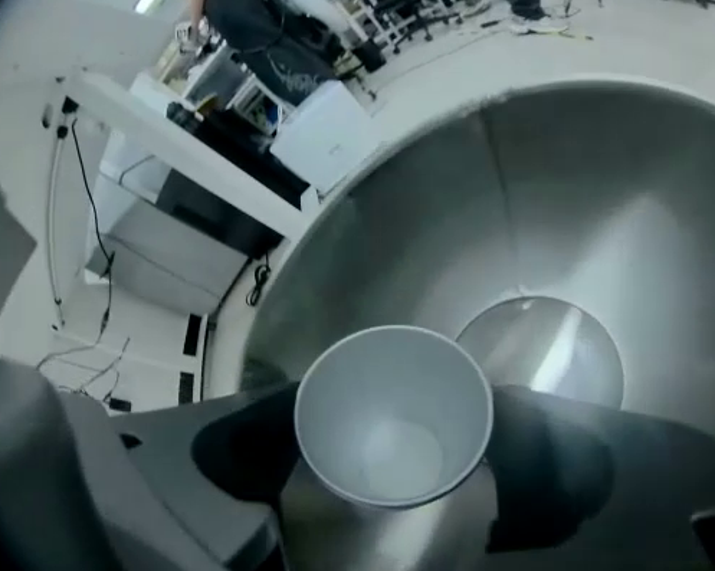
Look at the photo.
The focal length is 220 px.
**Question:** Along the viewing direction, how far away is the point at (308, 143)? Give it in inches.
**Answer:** About 24.4 inches.

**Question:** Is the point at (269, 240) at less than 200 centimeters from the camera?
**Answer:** Yes.

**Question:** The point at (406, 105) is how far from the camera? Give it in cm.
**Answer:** About 73.1 centimeters.

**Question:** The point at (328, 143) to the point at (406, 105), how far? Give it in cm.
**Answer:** About 42.2 centimeters.

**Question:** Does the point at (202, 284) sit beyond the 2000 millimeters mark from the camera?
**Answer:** No.

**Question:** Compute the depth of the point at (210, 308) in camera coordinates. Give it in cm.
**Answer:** About 115.2 centimeters.

